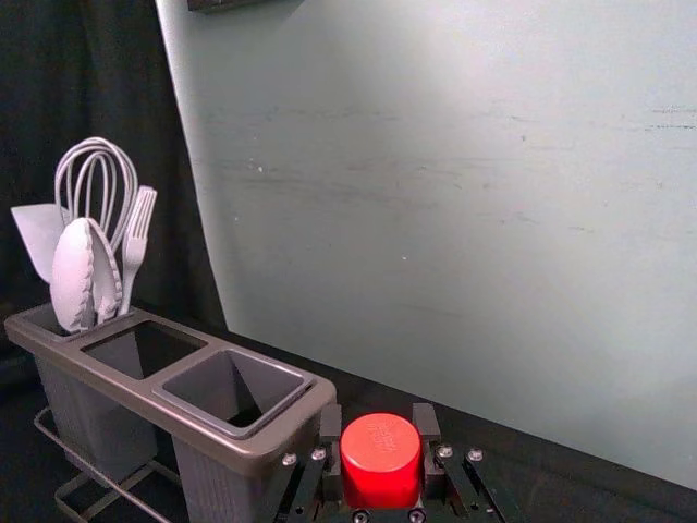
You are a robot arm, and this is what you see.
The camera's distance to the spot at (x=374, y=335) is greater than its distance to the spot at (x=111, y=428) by 55 centimeters.
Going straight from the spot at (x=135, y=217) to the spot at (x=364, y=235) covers 54 centimeters.
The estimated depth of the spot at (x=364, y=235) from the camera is 78 centimeters.
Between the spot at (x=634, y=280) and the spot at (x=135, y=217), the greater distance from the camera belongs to the spot at (x=634, y=280).
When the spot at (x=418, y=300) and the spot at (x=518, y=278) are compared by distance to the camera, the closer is the spot at (x=518, y=278).
